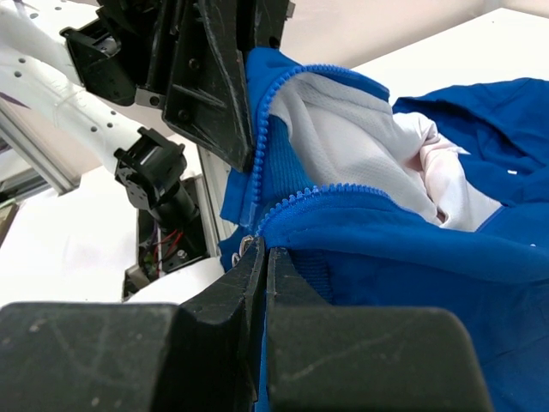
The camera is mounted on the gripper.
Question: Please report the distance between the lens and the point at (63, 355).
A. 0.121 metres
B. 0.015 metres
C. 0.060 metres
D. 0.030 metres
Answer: D. 0.030 metres

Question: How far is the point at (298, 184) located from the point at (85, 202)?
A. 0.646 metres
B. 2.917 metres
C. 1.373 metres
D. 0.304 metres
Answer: A. 0.646 metres

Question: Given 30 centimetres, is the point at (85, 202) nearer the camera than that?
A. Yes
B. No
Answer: B. No

